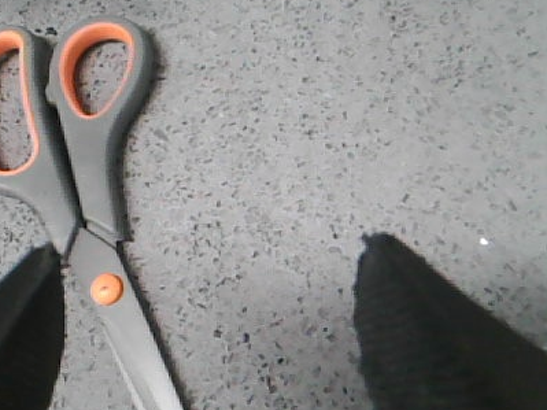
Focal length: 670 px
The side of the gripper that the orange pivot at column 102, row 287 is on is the left.
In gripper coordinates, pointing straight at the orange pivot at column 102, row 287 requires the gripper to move down.
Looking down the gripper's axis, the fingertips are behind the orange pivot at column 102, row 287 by 0.086 m.
